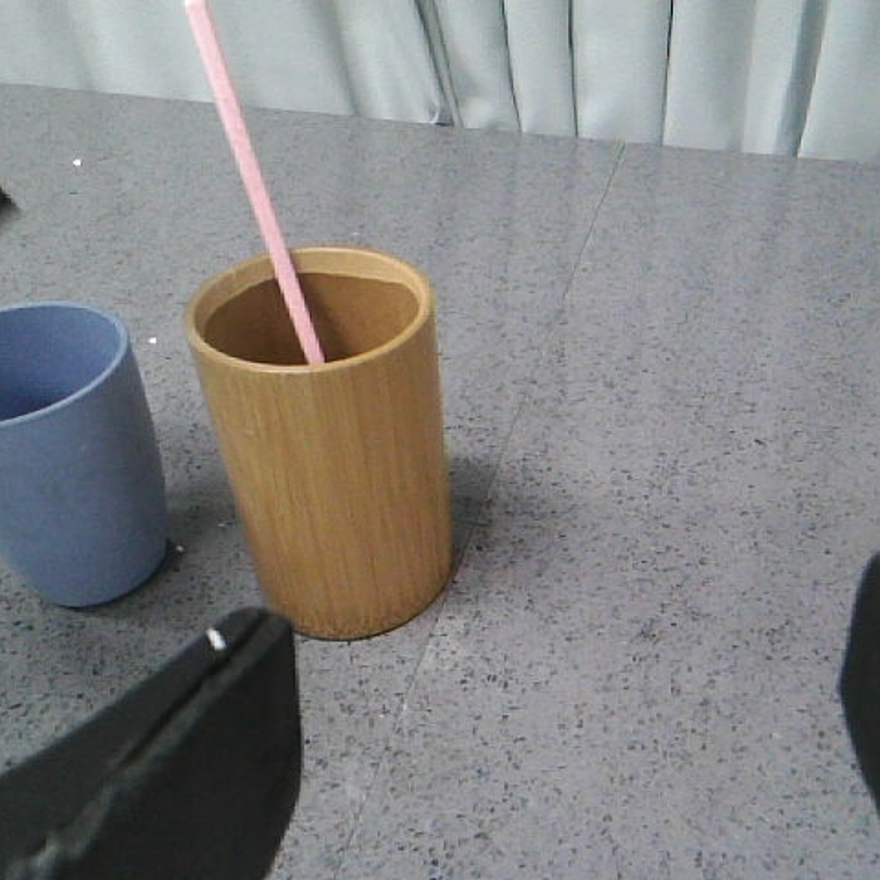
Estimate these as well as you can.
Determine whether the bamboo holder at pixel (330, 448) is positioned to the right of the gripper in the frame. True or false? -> False
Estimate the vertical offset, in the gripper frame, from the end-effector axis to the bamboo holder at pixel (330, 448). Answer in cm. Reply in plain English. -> Shift 4.3 cm down.
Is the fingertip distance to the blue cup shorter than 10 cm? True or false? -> False
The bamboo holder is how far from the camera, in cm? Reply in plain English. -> Roughly 29.7 cm.
